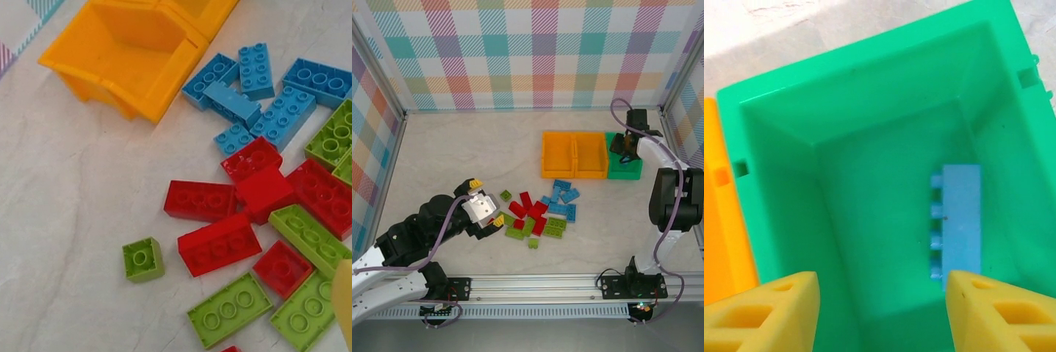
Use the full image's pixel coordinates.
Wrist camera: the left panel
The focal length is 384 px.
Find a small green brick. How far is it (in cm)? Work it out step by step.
Location: (143, 259)
Edge pixels: (137, 241), (147, 280)
Span in pixels = sqrt((147 - 137)^2 + (280 - 241)^2) = 40 px
Actual span ≈ 3.7 cm
Distance from the camera = focal length * actual span / span in pixels = 384 * 3.7 / 40 = 35.5 cm
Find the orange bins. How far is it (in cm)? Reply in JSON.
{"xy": [124, 56], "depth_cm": 54.1}
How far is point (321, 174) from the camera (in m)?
0.323
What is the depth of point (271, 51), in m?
0.440
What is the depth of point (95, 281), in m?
0.381
